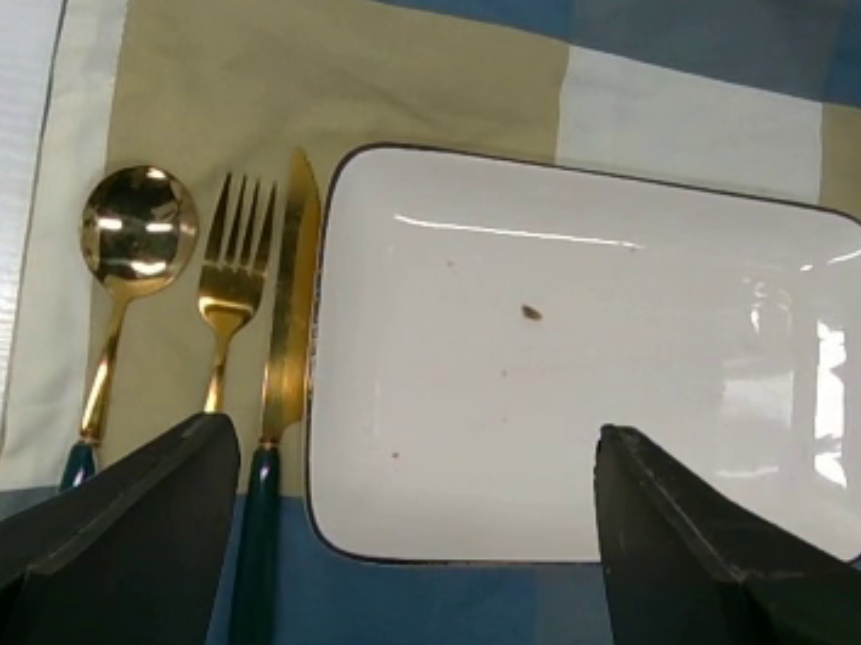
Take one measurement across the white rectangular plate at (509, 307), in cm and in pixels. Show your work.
Real span ≈ 15.2 cm
Edge pixels: (588, 557), (608, 175)
Span in pixels = √((608 − 588)² + (557 − 175)²) = 383 px
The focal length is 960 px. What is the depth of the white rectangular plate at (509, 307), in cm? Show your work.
Distance from the camera = focal length × real span ÷ span in pixels = 960 × 15.2 ÷ 383 = 38.1 cm
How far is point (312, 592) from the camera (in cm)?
35.7
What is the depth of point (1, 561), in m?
0.090
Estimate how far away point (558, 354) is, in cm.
39.0
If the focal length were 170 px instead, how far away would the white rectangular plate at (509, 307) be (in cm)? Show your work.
Distance from the camera = focal length × real span ÷ span in pixels = 170 × 15.2 ÷ 383 = 6.7 cm
